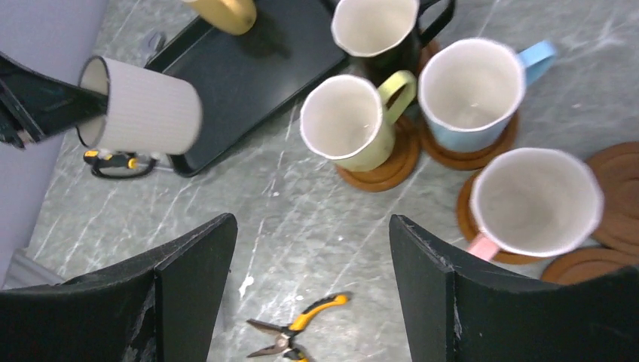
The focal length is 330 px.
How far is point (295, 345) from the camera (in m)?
0.414
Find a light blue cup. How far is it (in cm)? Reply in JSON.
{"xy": [475, 77], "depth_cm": 31.2}
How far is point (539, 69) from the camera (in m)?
0.297
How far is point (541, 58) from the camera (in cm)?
26.7
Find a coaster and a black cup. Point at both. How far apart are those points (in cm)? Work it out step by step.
Coaster: at (378, 180), depth ≈ 40.1 cm
Black cup: at (378, 34), depth ≈ 32.2 cm
Gap in the image plane ≈ 14.5 cm
Depth gap = 40.1 - 32.2 = 7.9 cm
Distance = √(gap in the image plane² + depth gap²) = √(14.5² + 7.9²) = 16.5 cm
